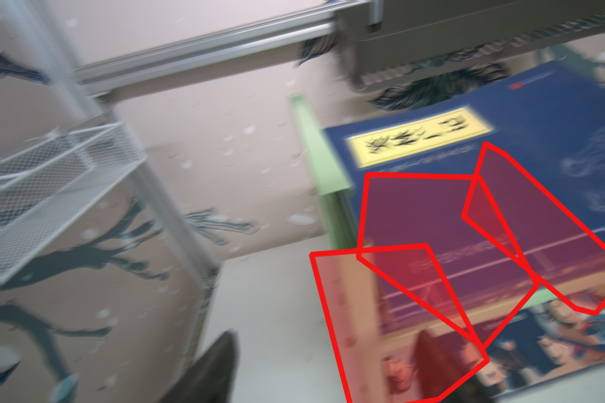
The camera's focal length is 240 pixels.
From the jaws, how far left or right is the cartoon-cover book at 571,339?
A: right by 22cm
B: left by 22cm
A
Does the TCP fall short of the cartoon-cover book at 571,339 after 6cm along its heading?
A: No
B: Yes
B
